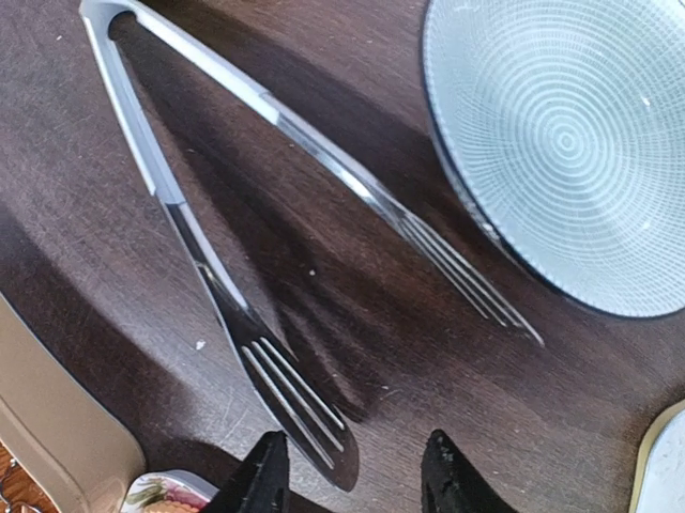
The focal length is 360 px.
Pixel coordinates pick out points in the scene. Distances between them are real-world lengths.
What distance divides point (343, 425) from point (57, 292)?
0.482 feet

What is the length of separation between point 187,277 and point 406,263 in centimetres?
8.3

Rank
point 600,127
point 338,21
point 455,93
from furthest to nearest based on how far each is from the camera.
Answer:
point 338,21, point 600,127, point 455,93

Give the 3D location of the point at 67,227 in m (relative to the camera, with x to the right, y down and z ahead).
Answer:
(-0.133, -0.013, 0.137)

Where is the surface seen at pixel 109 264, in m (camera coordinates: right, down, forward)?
(-0.103, 0.005, 0.134)

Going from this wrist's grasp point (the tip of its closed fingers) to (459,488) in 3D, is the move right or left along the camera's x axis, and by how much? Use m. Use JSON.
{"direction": "right", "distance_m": 0.021}

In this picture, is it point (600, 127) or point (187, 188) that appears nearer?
point (600, 127)

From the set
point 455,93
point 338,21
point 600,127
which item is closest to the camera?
point 455,93

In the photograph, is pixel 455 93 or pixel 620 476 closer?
pixel 455 93

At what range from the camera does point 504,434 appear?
122 millimetres

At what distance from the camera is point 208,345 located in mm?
131

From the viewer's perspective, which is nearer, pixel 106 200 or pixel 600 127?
pixel 600 127

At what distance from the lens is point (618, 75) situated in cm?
9.2

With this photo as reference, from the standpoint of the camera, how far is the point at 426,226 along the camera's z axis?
126 mm

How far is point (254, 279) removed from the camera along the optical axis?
0.425 feet

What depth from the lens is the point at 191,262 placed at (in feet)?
0.43

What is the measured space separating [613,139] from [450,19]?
7.9cm

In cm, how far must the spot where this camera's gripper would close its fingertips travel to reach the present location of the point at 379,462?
4.4

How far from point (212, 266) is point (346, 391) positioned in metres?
0.07

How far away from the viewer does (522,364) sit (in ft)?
0.40

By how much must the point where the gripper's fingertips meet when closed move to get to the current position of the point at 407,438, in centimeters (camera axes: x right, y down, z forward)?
(2.1, 1.6, 3.3)

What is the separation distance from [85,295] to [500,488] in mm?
201

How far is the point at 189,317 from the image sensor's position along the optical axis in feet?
0.43

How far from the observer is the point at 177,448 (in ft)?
0.43

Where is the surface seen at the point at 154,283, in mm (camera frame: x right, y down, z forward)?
(-78, 12, 133)

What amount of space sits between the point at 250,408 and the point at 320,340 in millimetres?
40

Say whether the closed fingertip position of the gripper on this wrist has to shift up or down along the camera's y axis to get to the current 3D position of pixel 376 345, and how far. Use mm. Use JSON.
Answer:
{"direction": "up", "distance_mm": 22}
